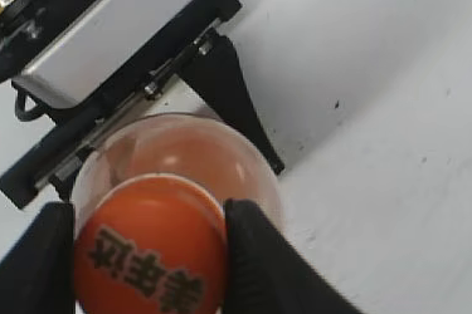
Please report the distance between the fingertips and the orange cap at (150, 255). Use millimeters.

16 mm

